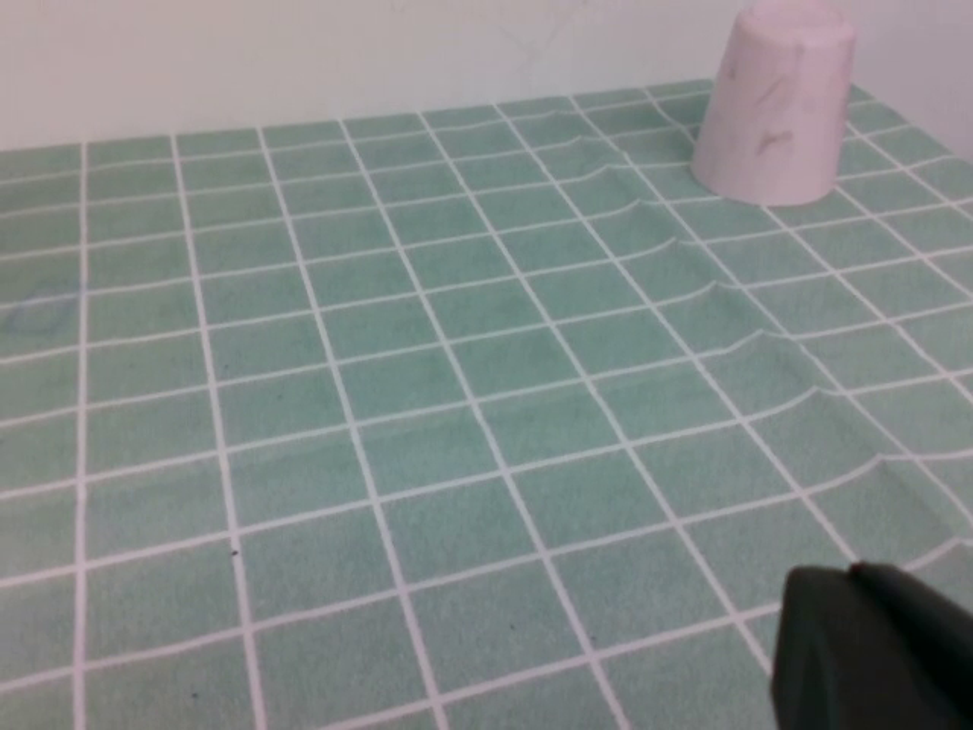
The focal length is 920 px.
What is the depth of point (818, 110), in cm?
43.2
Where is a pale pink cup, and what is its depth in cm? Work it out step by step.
Position in the image: (776, 108)
Endpoints: (713, 88), (846, 112)
Apparent span = √((846 - 713)² + (112 - 88)²) = 135 px
Real span ≈ 6.3 cm
Depth = focal length × real span / apparent span = 920 × 6.3 / 135 = 42.9 cm
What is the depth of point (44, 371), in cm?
34.0
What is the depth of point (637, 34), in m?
0.529
